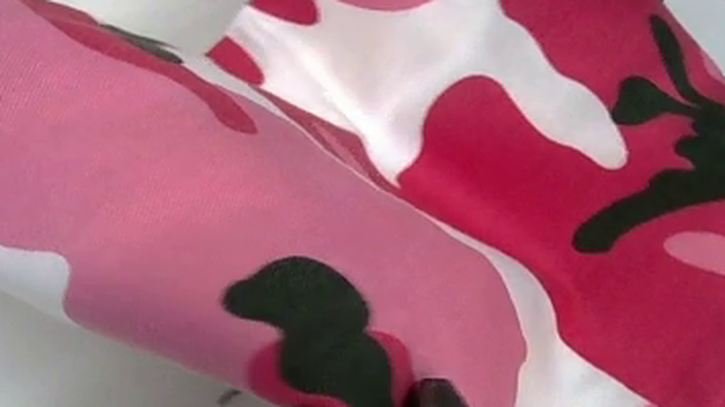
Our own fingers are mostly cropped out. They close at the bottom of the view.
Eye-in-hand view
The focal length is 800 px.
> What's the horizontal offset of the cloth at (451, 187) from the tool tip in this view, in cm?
To line the gripper up with the cloth at (451, 187), it needs to move 1.5 cm to the right.
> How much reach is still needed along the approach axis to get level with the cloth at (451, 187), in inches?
Depth-wise, along the approach, the cloth at (451, 187) lies in front of the fingers by 4.2 in.
